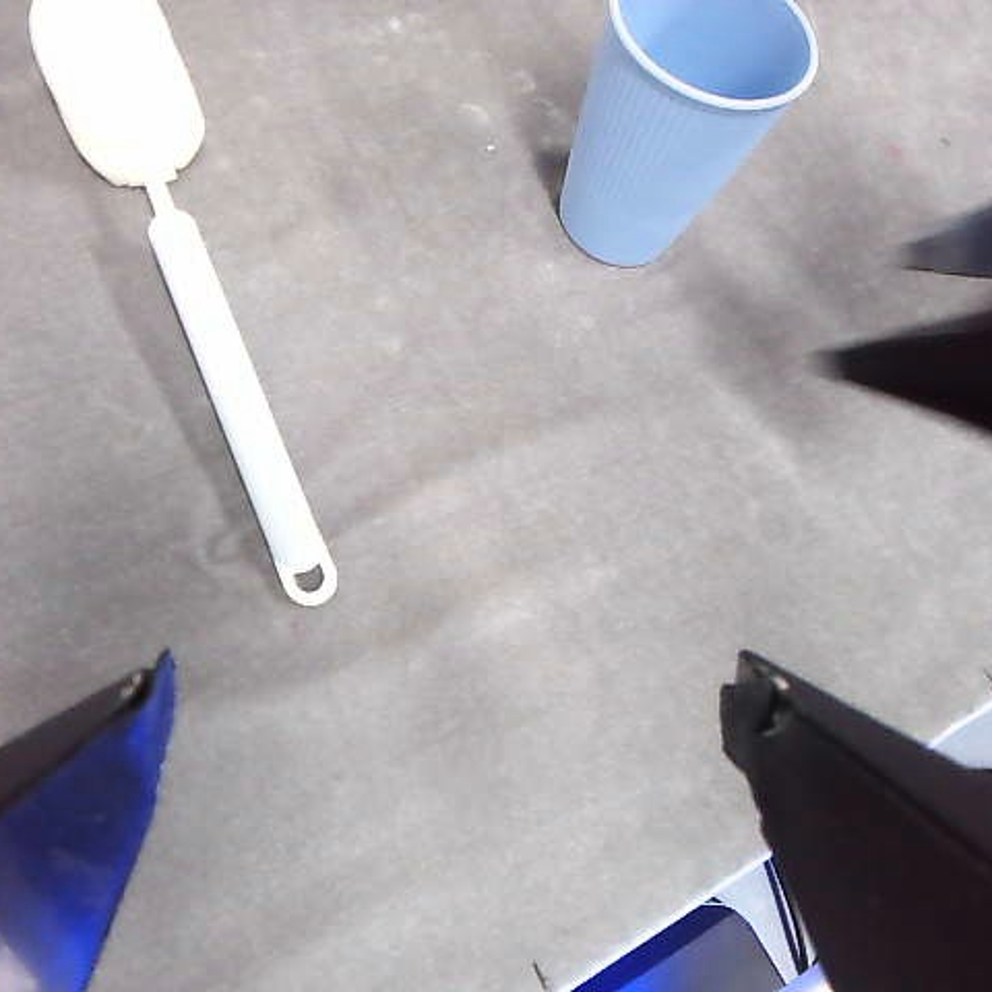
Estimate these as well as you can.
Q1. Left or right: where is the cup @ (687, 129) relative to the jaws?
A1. Right.

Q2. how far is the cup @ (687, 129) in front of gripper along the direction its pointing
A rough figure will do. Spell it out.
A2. Twenty-six centimetres.

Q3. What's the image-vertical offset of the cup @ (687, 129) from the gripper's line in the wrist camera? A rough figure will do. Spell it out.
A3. Eight centimetres up.

